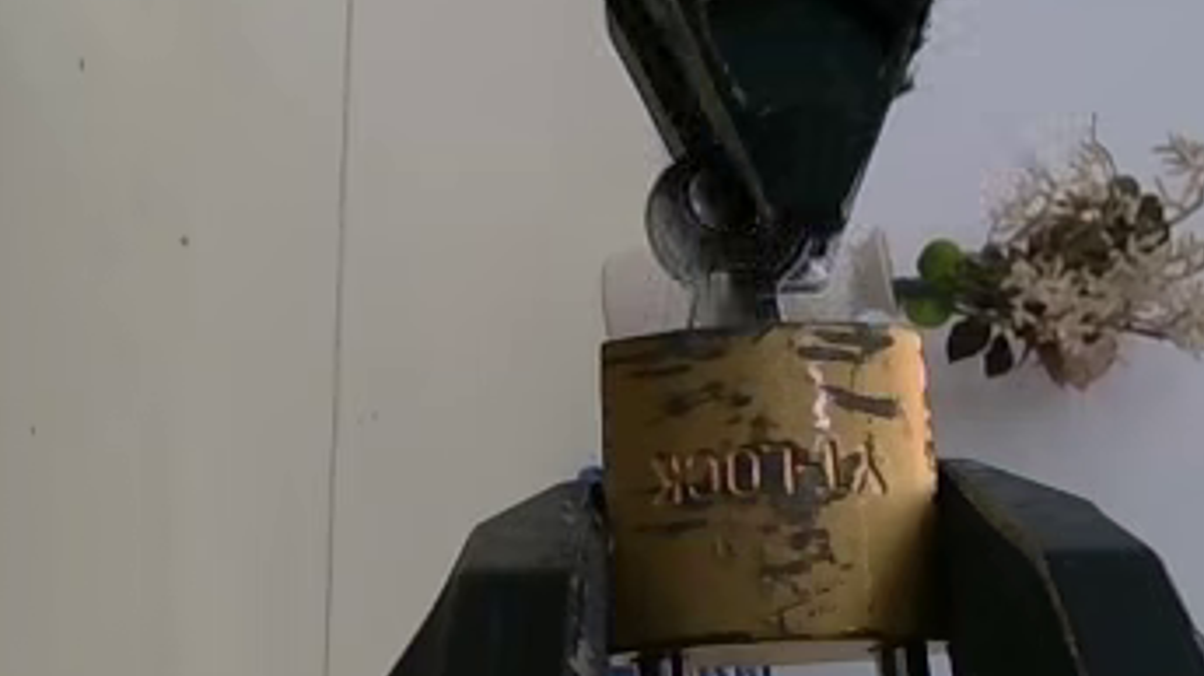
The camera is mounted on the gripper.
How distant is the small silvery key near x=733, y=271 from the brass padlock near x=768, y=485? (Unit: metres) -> 0.017 m.
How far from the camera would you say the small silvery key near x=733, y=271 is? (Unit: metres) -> 0.104 m.
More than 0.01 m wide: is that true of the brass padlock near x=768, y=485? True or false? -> True.
